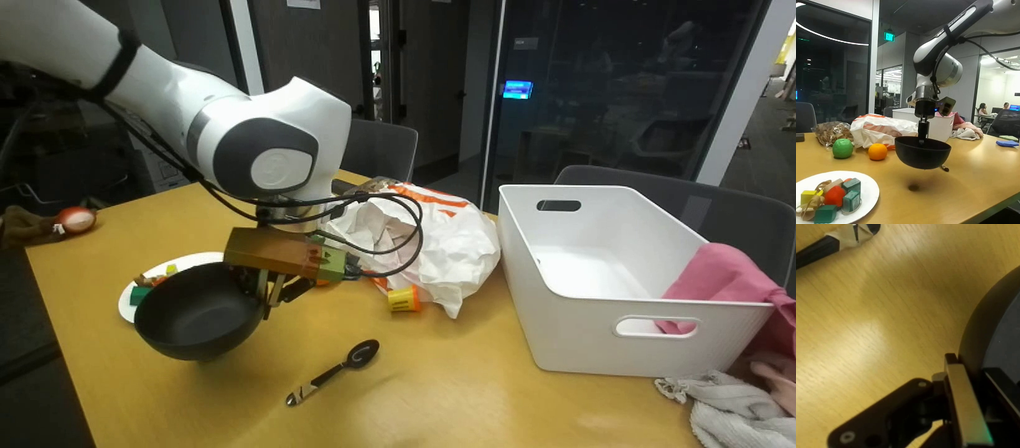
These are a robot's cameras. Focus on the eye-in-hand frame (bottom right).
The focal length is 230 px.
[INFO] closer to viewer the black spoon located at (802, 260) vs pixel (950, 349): The black spoon located at (802, 260).
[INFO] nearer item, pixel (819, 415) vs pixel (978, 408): Pixel (978, 408).
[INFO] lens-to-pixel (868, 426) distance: 3 in.
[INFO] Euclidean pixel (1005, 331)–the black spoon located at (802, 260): 6 in.
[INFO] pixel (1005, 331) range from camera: 7 in.
